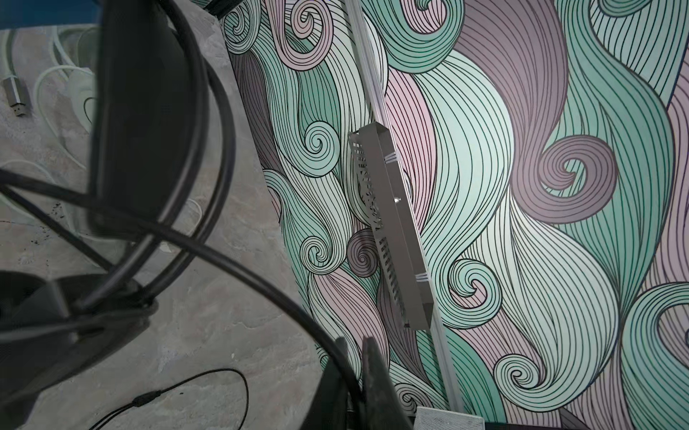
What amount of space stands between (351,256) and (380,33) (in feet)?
1.753

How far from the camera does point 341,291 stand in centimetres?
71.8

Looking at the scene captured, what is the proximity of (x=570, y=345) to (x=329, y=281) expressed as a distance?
582mm

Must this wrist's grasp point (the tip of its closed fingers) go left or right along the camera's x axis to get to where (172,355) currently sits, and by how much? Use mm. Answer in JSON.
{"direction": "left", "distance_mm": 311}

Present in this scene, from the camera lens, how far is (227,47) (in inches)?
28.88

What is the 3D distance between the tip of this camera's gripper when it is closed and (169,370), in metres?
0.482

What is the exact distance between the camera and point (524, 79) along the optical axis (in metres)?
0.492

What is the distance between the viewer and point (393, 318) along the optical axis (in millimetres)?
670

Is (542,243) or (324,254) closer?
(542,243)

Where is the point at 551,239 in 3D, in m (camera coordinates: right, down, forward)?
(0.415, 0.056, 0.510)

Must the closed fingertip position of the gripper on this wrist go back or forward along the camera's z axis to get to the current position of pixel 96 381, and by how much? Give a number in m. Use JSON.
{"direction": "forward", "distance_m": 0.238}

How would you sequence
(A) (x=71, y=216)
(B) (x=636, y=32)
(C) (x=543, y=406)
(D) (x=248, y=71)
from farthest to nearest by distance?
(D) (x=248, y=71) > (C) (x=543, y=406) > (B) (x=636, y=32) > (A) (x=71, y=216)

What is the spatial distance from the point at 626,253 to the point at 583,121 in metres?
0.255

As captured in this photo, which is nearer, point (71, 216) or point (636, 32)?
point (71, 216)

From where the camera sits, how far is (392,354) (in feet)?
2.240

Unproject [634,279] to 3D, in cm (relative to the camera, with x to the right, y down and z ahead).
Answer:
(54.6, 12.4, 47.0)

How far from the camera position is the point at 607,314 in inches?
19.37

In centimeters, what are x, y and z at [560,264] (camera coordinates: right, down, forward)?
(43.3, 10.5, 51.0)

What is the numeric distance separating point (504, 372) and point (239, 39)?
110.0 centimetres

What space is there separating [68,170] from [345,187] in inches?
19.94

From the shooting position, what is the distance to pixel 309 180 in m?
0.707

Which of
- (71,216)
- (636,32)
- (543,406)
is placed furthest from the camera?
(543,406)

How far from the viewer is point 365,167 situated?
0.479 metres

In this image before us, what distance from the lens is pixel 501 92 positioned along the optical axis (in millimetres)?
508

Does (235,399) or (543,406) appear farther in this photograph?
(543,406)

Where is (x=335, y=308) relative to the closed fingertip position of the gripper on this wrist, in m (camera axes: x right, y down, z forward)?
(-0.055, 0.225, 0.638)

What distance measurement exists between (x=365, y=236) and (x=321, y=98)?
374 mm
